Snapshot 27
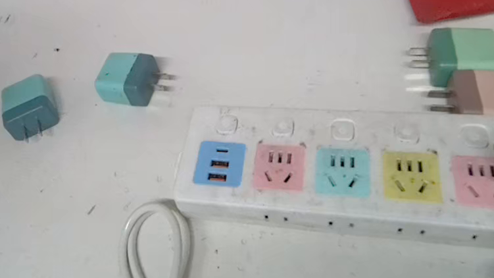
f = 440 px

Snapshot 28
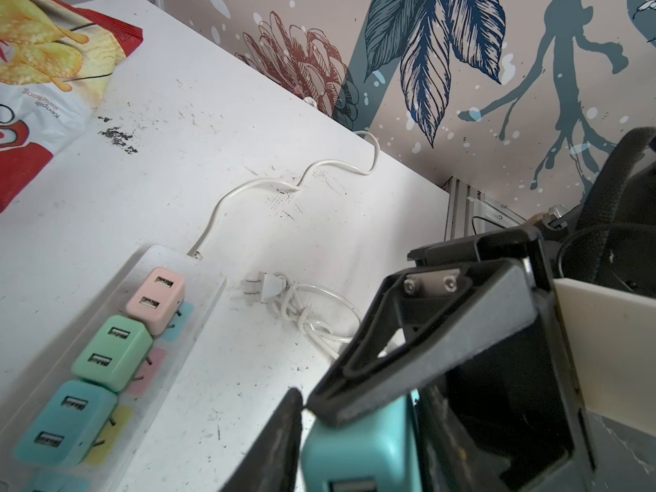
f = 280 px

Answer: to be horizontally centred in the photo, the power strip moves right.
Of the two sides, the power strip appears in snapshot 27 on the right.
